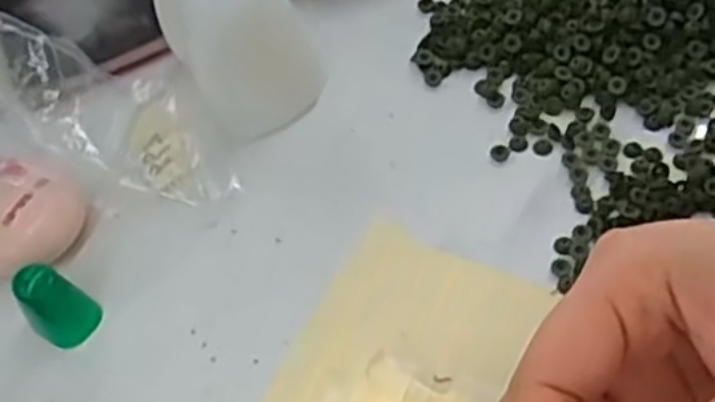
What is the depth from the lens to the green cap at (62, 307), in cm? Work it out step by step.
Opposite edges: (13, 276), (91, 336)
Actual span parallel to the image plane ≈ 3.4 cm
Apparent span = √((91 - 13)² + (336 - 276)²) = 98 px
Focal length ≈ 850 px
Distance from the camera = focal length · actual span / apparent span = 850 · 3.4 / 98 = 29.5 cm
